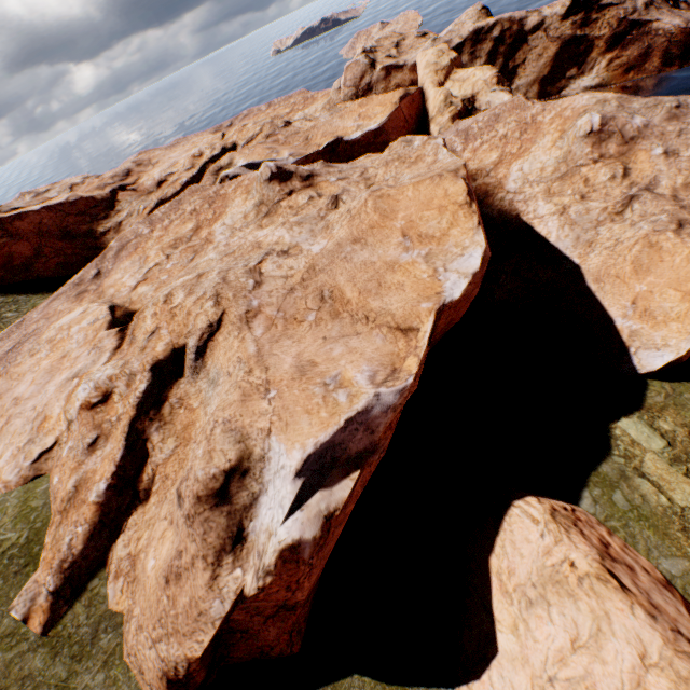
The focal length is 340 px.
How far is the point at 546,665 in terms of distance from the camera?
35.6 ft

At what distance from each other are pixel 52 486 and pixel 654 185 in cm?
4141

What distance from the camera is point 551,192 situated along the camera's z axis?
28.7 meters

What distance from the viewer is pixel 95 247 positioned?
139 ft

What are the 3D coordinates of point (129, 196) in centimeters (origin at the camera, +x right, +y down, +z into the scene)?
(-3030, -2088, 4859)

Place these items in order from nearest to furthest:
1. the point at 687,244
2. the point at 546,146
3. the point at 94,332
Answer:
the point at 687,244
the point at 94,332
the point at 546,146

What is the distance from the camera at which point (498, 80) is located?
42.0 m

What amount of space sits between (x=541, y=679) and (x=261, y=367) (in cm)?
1452

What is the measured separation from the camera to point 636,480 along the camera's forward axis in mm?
16016

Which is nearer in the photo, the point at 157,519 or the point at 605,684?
the point at 605,684

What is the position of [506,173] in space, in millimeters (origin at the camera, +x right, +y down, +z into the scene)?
(14848, -15841, 31781)

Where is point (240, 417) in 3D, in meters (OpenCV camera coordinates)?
(-4.22, 2.95, 13.99)

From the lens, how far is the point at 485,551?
1409cm

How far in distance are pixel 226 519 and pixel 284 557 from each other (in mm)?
3094

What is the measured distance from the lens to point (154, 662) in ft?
40.0

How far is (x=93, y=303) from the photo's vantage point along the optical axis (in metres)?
28.6

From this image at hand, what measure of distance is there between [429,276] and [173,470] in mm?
15838

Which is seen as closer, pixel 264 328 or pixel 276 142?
pixel 264 328

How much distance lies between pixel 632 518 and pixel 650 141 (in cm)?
2690

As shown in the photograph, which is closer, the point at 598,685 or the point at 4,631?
the point at 598,685

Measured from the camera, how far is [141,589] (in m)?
13.6

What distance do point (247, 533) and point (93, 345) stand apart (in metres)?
18.7

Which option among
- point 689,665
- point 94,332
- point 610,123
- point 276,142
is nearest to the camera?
point 689,665
